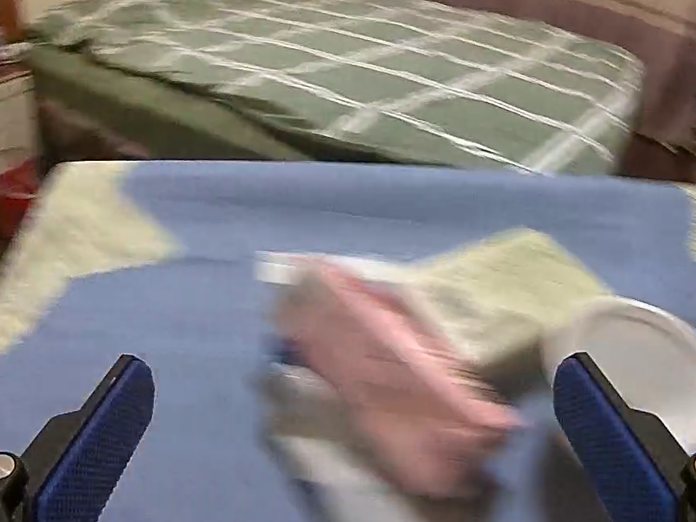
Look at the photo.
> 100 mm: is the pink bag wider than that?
No
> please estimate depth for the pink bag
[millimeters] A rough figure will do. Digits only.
174
